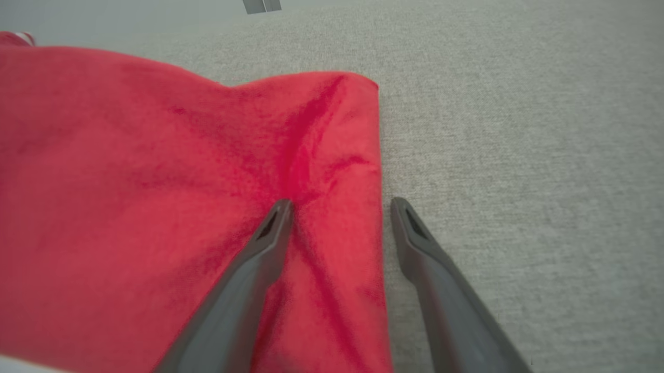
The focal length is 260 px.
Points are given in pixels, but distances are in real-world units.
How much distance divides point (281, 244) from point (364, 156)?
0.154 ft

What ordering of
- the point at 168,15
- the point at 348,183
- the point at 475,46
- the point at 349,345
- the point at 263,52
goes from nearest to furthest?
the point at 349,345
the point at 348,183
the point at 475,46
the point at 263,52
the point at 168,15

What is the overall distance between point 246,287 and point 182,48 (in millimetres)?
233

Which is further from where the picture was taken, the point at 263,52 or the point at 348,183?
the point at 263,52

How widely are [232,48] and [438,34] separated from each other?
6.17 inches

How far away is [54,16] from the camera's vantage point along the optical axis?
1.750 feet

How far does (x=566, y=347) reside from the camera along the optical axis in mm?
74

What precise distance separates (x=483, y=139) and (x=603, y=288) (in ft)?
0.23

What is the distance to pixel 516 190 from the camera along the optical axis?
103 millimetres

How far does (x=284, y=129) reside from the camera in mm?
113

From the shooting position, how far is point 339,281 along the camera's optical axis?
8.1cm

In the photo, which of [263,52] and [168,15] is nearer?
[263,52]

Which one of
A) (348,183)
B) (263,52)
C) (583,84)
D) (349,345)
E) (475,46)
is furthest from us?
(263,52)

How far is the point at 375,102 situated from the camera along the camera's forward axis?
4.81 inches

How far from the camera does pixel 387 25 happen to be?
19.8 centimetres

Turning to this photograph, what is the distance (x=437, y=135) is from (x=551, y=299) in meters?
0.08

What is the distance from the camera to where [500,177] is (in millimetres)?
107

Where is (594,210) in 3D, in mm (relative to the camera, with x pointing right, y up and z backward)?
(102, -10, -95)

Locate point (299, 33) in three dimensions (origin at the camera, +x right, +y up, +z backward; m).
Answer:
(-0.026, 0.123, -0.204)

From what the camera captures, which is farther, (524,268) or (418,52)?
(418,52)

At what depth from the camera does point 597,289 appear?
0.08 meters

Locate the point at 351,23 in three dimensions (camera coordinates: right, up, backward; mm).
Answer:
(17, 132, -206)

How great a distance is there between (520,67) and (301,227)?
0.16 metres
